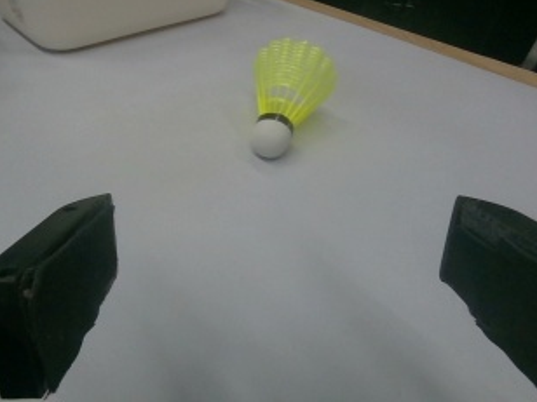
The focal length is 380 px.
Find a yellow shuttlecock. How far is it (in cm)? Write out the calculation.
Location: (293, 67)
Endpoints: (259, 97), (323, 100)
Size in pixels = sqrt((323 - 259)^2 + (100 - 97)^2) = 64 px
Real size ≈ 4.8 cm
Distance = focal length * real size / size in pixels = 380 * 4.8 / 64 = 28.5 cm
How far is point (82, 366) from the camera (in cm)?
15.7
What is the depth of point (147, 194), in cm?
23.3
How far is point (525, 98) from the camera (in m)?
0.347
